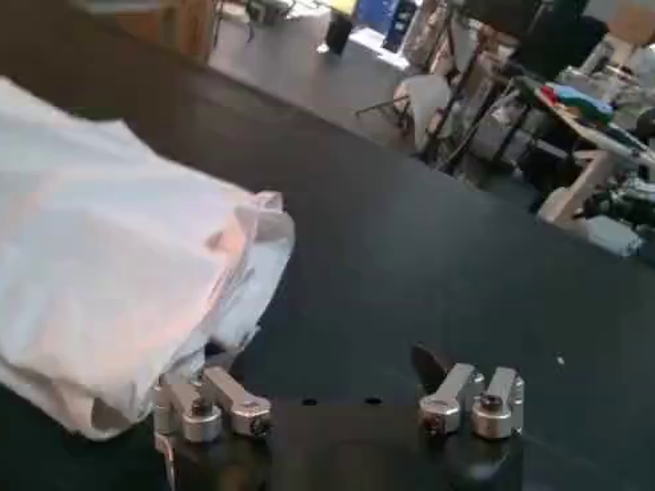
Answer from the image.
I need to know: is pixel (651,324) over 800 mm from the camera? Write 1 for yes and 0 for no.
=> 0
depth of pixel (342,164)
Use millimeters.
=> Roughly 530 mm.
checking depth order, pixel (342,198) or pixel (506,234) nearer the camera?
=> Pixel (342,198), I think.
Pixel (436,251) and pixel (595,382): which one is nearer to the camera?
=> Pixel (595,382) is closest.
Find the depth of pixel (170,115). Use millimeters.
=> I'd say 473 mm.
